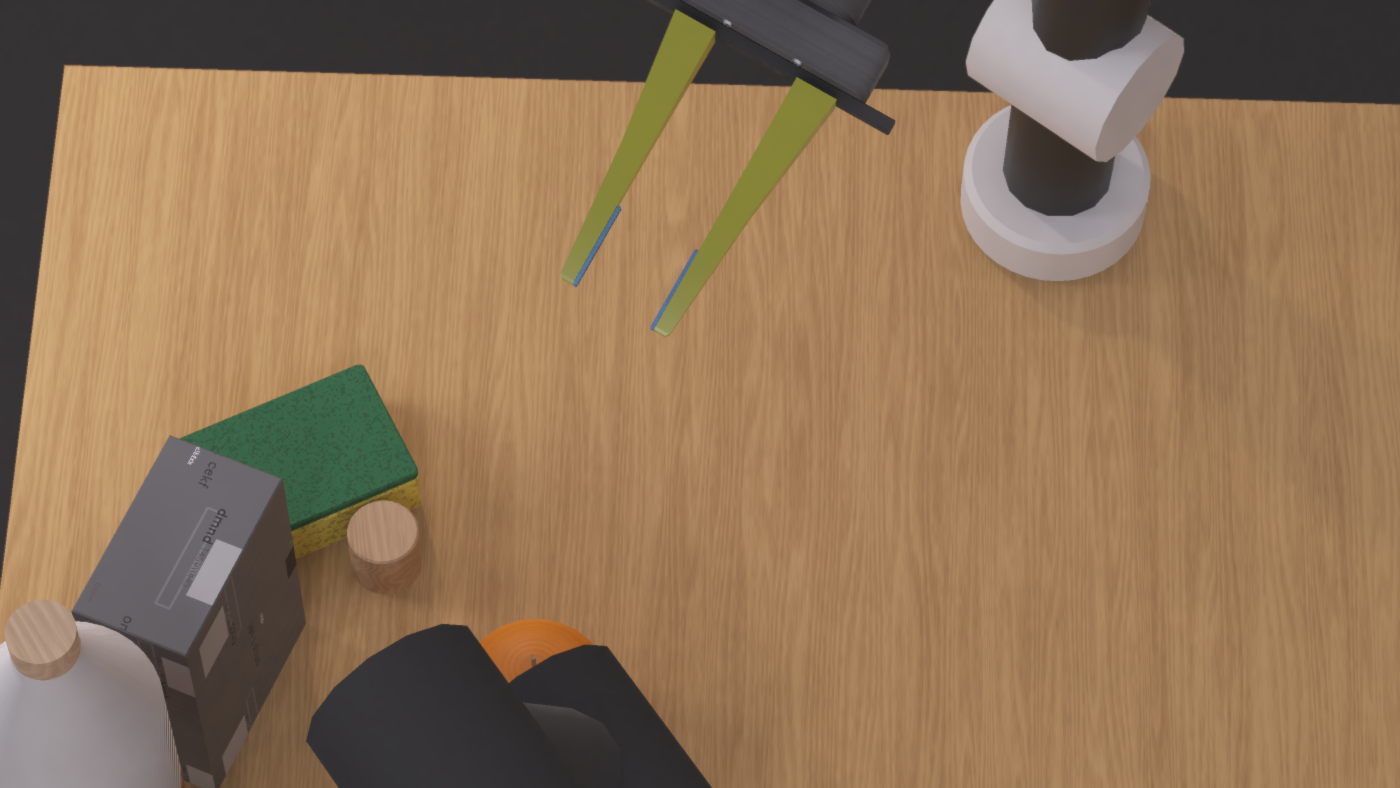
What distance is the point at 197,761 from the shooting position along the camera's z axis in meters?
2.068

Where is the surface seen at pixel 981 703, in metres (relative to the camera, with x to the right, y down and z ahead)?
(0.140, 0.154, 2.123)

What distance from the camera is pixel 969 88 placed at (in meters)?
3.102

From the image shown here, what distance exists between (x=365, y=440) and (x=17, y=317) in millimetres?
908

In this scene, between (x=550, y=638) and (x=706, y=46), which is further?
(x=550, y=638)

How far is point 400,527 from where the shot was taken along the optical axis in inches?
83.81

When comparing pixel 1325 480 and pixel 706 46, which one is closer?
pixel 706 46

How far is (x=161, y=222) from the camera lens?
2257 mm

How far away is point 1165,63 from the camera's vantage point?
213.1 centimetres

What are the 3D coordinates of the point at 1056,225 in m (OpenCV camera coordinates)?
(0.185, -0.088, 2.220)

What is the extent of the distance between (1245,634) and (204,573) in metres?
0.530

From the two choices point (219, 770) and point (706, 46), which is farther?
point (219, 770)

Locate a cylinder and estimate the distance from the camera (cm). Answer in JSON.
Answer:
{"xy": [384, 547], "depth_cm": 212.3}

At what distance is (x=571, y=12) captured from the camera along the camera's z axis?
10.274ft

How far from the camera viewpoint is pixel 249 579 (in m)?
2.014

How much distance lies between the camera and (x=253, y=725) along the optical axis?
211.4 centimetres

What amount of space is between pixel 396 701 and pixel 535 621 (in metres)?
0.309

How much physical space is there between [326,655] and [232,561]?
0.160m
